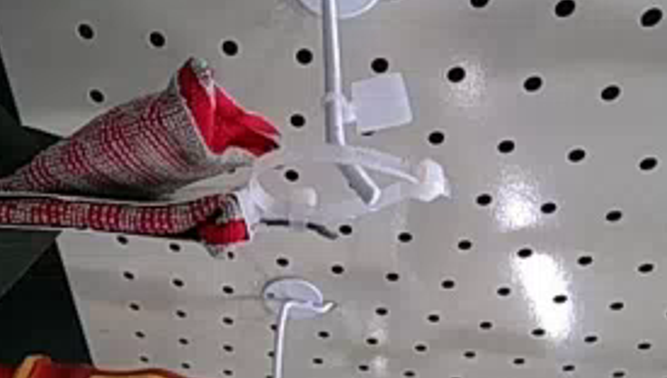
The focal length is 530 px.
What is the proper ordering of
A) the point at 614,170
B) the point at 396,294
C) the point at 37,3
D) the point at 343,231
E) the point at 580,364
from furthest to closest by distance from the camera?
1. the point at 580,364
2. the point at 396,294
3. the point at 343,231
4. the point at 614,170
5. the point at 37,3

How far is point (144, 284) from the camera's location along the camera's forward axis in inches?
11.79

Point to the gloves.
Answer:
(137, 149)

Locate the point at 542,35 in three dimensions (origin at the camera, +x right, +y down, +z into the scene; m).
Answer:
(0.074, -0.056, 0.199)

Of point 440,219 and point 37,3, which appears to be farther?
point 440,219

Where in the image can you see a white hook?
(333,71)

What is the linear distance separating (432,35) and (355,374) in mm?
231

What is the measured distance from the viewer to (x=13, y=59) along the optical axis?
0.21m

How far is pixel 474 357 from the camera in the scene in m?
0.33

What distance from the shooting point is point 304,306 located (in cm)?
29.4

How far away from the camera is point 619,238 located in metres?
0.26

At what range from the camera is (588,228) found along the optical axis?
0.26m

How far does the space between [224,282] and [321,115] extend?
12.4 cm

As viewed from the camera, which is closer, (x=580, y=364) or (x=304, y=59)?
(x=304, y=59)

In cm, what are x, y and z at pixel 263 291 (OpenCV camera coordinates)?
(-4.1, 5.9, 29.6)

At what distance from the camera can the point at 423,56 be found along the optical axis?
0.21 metres

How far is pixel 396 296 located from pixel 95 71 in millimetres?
191

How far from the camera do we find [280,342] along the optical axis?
0.899 feet

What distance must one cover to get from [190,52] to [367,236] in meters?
0.12
